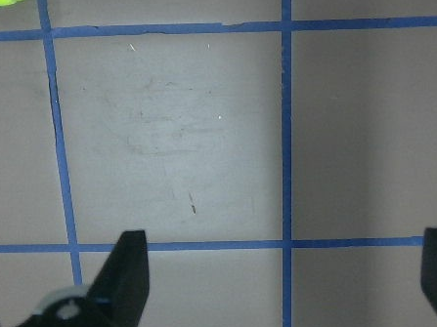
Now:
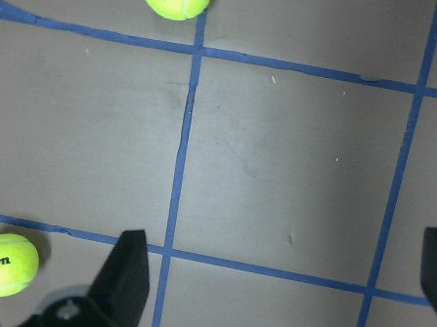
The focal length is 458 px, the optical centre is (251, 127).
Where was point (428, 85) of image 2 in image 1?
[294, 18]
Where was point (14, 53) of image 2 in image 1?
out of view
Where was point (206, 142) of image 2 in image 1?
[81, 127]
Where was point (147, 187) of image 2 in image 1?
[34, 187]
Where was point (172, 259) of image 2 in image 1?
[81, 254]
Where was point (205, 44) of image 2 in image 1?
[53, 25]
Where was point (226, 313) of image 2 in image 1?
[150, 298]
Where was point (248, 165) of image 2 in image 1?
[131, 142]
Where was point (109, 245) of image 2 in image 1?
[14, 253]
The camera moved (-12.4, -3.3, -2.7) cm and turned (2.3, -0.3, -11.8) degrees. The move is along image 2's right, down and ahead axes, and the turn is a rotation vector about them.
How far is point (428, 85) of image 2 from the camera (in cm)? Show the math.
Match in image 1: (294, 18)
Lens distortion: small
Without the rotation = (294, 18) rotated by (-2.3, 0.3, 11.8) degrees = (315, 48)
Parallax in x = 315 - 428 = -113 px
Pixels from centre = 315 - 251 = 64 px
Depth = (focal length × move right - pixels from centre × move ahead) / parallax = (458 × (-12.4) - 64 × (-2.7)) / (-113) = (-5679.2 - (-172.8)) / (-113) = -5506.4 / (-113) = 48.7 cm
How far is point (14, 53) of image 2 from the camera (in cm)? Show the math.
Match in image 1: out of view, so can't triangulate
Estimated depth ≈ 49.9 cm
